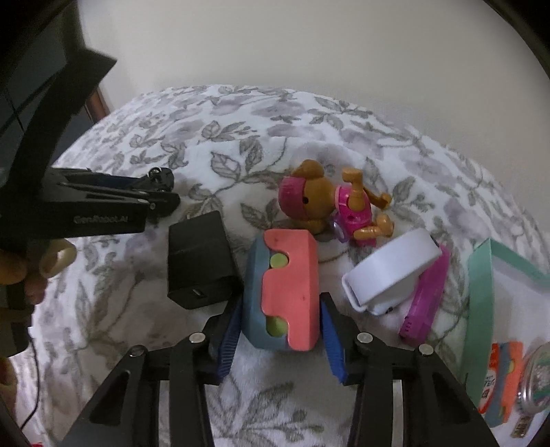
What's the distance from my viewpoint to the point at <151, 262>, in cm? About 14.3 cm.
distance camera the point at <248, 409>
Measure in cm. About 9.2 cm.
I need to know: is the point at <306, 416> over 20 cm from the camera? No.
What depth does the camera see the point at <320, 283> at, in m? About 0.131 m.
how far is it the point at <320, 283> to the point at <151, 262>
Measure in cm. About 12.7 cm.
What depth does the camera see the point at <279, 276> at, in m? About 0.112 m.
